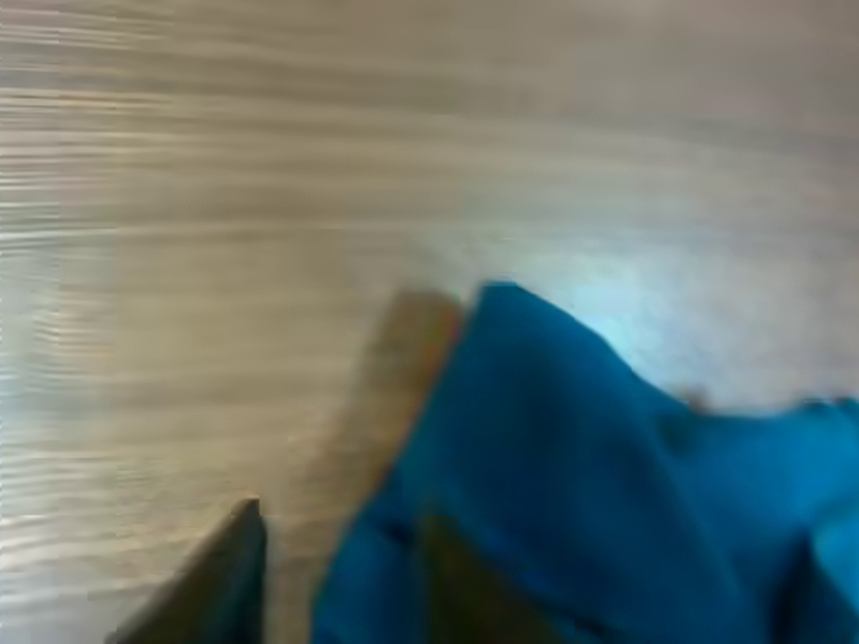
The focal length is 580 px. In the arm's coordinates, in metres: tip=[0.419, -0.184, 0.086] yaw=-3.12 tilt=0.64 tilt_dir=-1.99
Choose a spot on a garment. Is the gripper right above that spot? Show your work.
Garment: pixel (632, 483)
Going straight down, the gripper lands at: (250, 458)
Error right in the picture ≈ 0.132 m
Error up in the picture ≈ -0.010 m
Picture right, in the arm's axes = (cos(yaw), sin(yaw)) = (cos(-3.12), sin(-3.12)) = (-1.000, -0.022)
Picture up, in the arm's axes = (-sin(yaw), cos(yaw)) = (0.022, -1.000)
Move = error right * picture right + error up * picture up = 0.132 * (-1.000, -0.022) + (-0.010) * (0.022, -1.000) = (-0.132, 0.007) m
New position = tip + move = (0.419, -0.184) + (-0.132, 0.007) = (0.287, -0.177) m
Distance to move = sqrt((-0.132)^2 + 0.007^2) = 0.132 m
Lined up (within 0.02 m)? 0.132 >= 0.02, so no
